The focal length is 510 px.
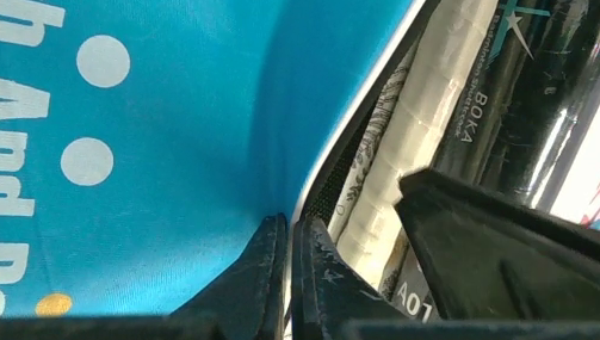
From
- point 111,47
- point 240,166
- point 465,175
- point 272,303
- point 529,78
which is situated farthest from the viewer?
point 465,175

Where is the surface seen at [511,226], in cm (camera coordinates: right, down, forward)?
(6.5, 1.7, 15.7)

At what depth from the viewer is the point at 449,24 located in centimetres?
21.6

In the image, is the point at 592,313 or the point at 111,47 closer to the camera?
the point at 111,47

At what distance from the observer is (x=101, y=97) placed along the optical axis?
115mm

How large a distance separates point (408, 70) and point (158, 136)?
14.2cm

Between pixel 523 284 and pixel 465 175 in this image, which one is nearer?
pixel 523 284

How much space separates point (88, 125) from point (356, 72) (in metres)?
0.064

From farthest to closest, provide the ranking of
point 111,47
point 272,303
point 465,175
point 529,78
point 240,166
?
point 465,175, point 529,78, point 240,166, point 111,47, point 272,303

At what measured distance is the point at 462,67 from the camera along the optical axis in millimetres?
222

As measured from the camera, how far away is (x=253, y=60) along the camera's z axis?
130 mm

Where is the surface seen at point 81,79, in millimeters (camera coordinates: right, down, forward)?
(-48, -20, 112)

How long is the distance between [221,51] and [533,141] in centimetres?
17.5

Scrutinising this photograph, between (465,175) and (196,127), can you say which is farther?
(465,175)

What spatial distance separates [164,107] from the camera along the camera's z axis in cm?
12.3

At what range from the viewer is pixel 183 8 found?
117mm

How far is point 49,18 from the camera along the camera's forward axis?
0.104m

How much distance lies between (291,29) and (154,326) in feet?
0.349

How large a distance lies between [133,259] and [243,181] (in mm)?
35

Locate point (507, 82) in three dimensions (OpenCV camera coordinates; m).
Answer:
(0.094, -0.040, 0.231)

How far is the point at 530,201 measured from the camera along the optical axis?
25.6 centimetres

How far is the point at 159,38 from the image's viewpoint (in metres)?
0.117

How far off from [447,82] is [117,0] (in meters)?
0.154
